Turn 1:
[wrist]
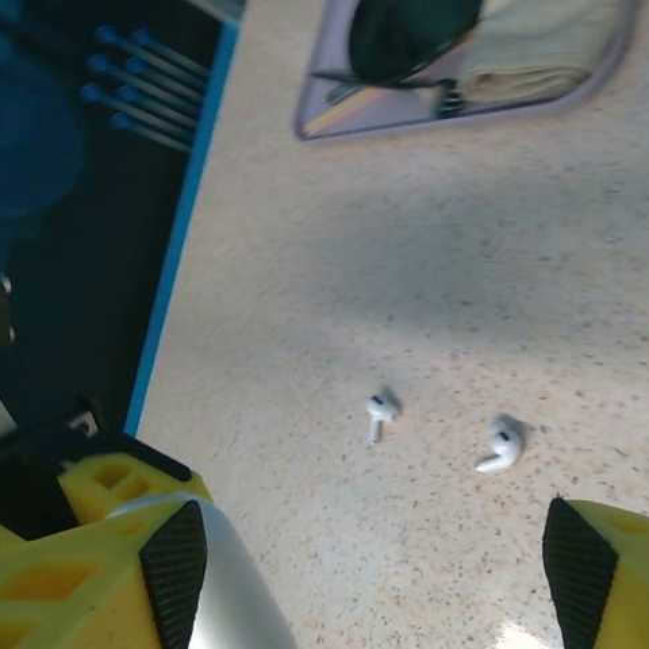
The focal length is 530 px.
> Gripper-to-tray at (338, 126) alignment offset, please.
Left 2.8 centimeters; up 2.8 centimeters.
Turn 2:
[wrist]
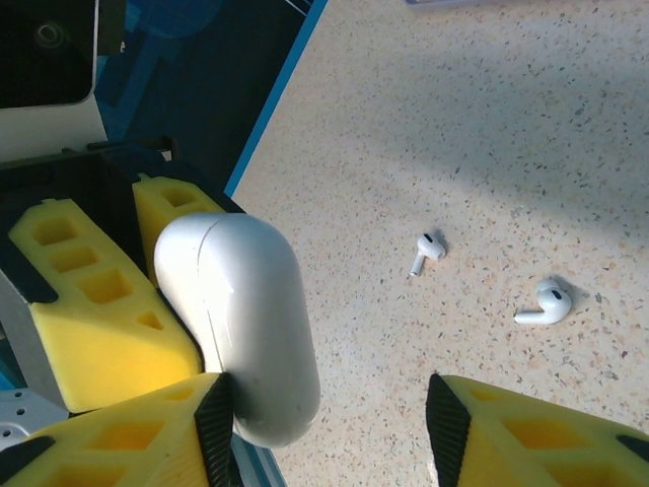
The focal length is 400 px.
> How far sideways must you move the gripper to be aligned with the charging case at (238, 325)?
Left 1.9 centimeters.
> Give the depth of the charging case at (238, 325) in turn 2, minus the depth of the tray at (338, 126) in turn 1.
-37.6 centimeters.
